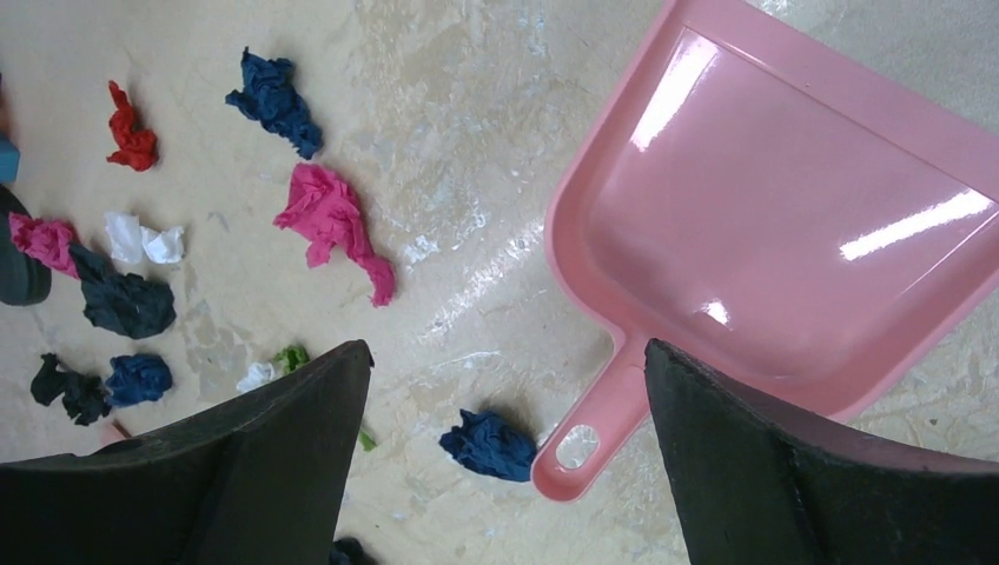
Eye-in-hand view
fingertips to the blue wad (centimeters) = 12
